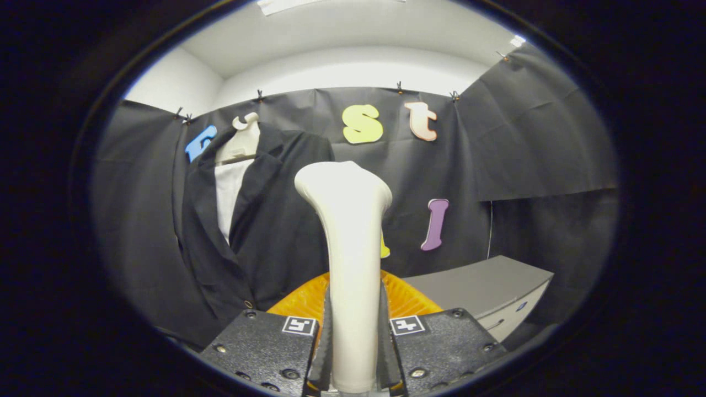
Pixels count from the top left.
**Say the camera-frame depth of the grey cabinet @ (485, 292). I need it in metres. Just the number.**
0.310

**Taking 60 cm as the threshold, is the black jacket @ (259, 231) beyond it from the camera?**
no

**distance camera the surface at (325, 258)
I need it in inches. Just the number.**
11.8

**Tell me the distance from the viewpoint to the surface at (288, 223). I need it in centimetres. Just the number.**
29.9

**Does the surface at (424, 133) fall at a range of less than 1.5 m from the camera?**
yes

